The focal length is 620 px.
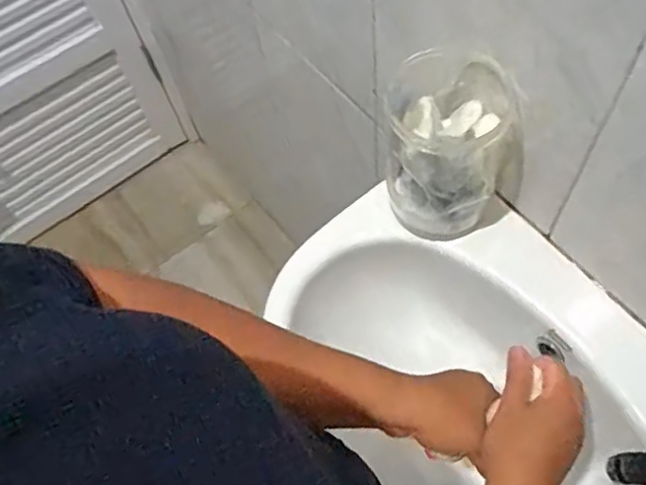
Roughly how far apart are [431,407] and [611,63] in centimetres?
25.7

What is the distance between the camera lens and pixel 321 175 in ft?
4.99

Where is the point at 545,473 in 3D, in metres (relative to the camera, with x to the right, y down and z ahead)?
(0.150, 0.156, 0.402)

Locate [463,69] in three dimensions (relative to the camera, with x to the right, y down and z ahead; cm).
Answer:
(11.7, -14.2, 51.2)

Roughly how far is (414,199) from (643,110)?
8.51 inches

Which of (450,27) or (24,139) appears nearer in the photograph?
(450,27)

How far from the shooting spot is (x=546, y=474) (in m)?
0.40

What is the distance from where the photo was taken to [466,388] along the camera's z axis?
45.5cm

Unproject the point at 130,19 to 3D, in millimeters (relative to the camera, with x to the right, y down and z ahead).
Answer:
(-389, -456, 1341)

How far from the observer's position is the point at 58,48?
51.58 inches

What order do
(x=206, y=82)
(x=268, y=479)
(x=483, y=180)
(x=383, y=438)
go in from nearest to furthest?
(x=268, y=479)
(x=483, y=180)
(x=383, y=438)
(x=206, y=82)

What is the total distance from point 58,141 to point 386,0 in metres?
1.12

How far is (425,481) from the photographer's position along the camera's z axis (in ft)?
1.84

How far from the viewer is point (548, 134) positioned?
469 millimetres

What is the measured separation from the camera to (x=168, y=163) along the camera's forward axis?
1646mm

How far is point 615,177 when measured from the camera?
447 millimetres

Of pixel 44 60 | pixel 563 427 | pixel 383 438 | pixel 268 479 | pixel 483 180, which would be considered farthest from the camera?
pixel 44 60

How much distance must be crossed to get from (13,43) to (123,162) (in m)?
0.41

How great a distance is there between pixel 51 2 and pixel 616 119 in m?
1.17

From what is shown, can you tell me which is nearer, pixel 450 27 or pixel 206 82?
pixel 450 27

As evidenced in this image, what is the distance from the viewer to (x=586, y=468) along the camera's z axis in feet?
1.87

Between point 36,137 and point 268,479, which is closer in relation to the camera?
point 268,479

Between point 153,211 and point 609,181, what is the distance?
4.287 feet
